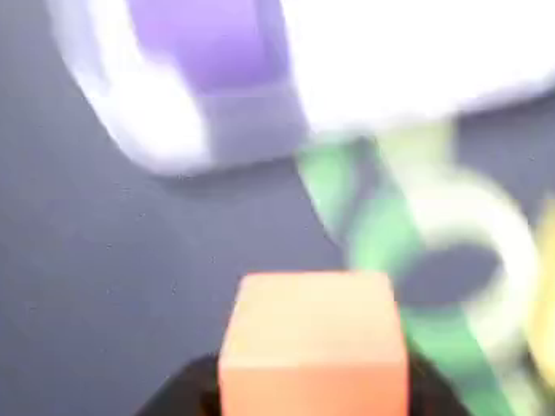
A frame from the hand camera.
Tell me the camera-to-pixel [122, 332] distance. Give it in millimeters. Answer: 149
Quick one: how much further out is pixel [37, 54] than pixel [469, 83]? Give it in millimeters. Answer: 24
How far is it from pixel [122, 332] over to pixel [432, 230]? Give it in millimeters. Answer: 83
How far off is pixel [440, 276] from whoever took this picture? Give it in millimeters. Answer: 132
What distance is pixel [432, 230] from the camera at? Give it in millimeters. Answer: 130
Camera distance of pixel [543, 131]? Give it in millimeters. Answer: 120
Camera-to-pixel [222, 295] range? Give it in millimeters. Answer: 144
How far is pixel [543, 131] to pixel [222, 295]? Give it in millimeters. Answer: 87
